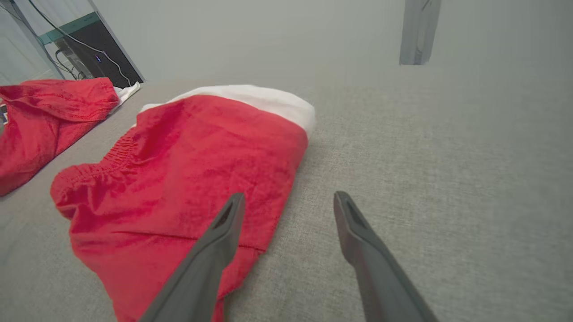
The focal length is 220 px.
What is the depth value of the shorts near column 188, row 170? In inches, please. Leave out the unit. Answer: 5
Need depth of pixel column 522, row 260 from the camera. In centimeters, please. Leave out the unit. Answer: 10
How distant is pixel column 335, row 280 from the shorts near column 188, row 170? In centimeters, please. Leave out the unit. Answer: 10
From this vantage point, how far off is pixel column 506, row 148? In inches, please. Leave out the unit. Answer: 6
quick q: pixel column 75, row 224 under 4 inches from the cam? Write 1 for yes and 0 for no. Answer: 0
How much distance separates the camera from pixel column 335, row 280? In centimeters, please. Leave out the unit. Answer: 12
